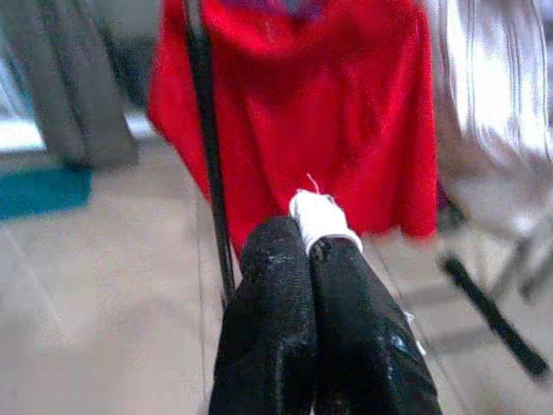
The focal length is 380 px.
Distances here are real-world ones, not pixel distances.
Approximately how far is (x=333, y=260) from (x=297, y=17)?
1.354ft

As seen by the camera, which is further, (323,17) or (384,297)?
(323,17)

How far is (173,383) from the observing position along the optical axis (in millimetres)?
844

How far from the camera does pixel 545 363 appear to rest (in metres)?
0.878

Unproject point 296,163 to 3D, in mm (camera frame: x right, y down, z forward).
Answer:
(26, -59, 509)

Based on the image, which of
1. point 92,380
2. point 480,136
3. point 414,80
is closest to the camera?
point 414,80

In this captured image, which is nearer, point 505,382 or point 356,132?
point 356,132

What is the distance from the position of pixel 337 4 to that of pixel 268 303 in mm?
376

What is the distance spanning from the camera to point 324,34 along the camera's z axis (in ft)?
1.253

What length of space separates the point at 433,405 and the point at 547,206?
740mm

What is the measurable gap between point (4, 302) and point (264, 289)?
120.5 cm

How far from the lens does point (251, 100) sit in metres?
0.475

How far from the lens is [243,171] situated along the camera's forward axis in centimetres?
55.6

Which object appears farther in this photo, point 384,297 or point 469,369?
point 469,369

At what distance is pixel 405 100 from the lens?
40.0 cm

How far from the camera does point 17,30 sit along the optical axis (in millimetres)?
1061

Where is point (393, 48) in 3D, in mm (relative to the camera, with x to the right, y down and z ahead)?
(116, -158, 374)

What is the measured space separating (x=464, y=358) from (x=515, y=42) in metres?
0.723

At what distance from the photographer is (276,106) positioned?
18.51 inches

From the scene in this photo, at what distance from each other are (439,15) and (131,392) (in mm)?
928

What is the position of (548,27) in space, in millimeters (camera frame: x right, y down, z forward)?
(374, -248, 519)

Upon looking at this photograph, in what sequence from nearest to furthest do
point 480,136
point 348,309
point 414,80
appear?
point 348,309
point 414,80
point 480,136

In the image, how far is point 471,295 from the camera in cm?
104.4
